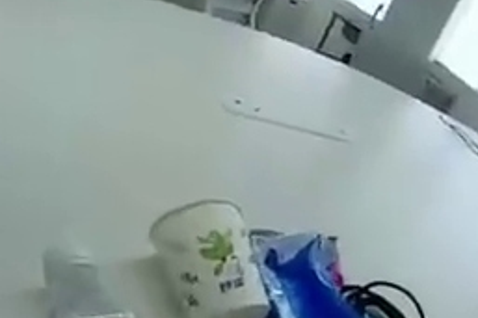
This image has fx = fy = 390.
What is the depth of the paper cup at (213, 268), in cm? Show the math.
Actual span ~ 6.2 cm
Edges: (167, 286), (254, 253)
Span in pixels = sqrt((254 - 167)**2 + (286 - 253)**2) = 93 px
Depth = focal length * actual span / span in pixels = 390 * 6.2 / 93 = 26.0 cm
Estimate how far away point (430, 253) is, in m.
0.486
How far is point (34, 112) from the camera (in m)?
0.395
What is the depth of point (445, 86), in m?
2.370
